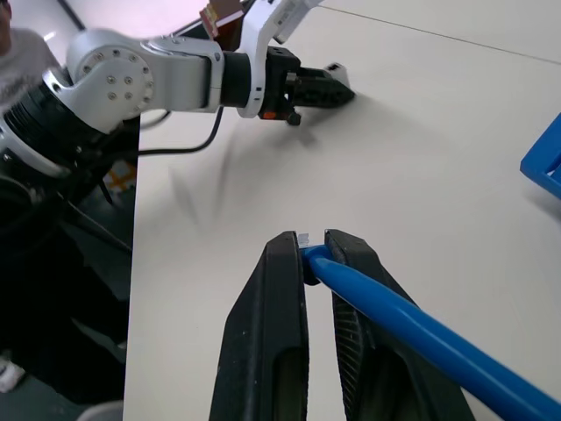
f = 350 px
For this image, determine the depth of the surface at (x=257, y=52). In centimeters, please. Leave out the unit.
28.3
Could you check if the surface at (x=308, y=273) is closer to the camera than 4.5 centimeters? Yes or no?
no
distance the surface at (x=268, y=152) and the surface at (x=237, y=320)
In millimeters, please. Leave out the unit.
279
